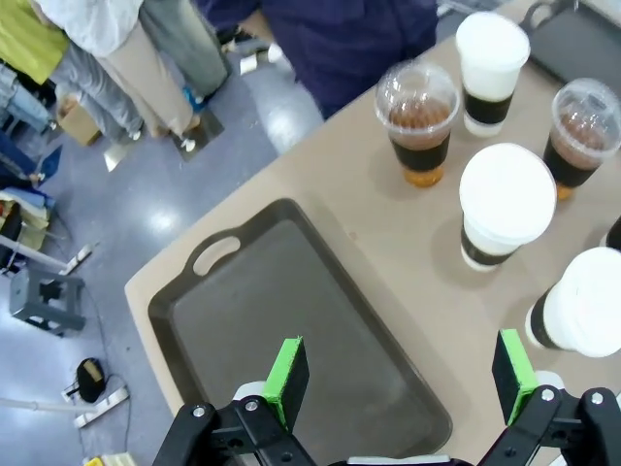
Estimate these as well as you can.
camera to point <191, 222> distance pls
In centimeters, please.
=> roughly 169.3cm
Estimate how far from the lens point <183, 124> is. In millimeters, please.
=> roughly 1801mm
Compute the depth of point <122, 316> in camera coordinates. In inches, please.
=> roughly 64.7in
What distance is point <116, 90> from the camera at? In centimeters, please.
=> roughly 181.8cm
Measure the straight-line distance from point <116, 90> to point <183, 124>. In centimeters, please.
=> roughly 56.9cm
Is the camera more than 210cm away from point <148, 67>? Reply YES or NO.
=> NO
